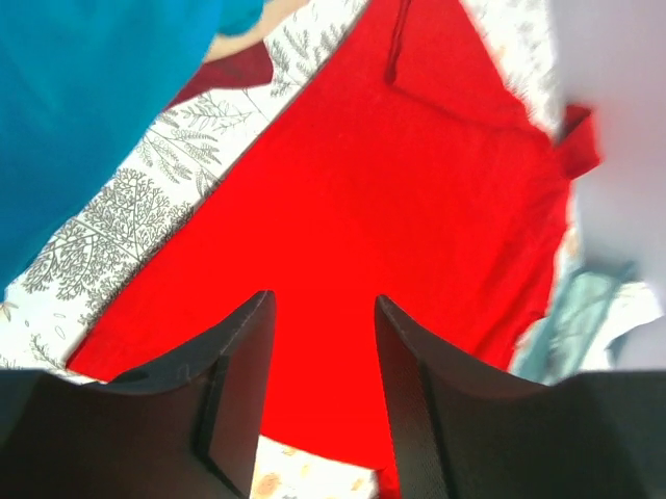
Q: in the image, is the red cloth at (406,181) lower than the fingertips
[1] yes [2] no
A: 2
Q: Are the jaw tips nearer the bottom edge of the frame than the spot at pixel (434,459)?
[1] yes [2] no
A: 2
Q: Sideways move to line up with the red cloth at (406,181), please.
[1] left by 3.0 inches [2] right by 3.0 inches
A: 2
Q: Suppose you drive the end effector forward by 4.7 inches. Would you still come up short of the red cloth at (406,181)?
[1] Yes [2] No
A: 1
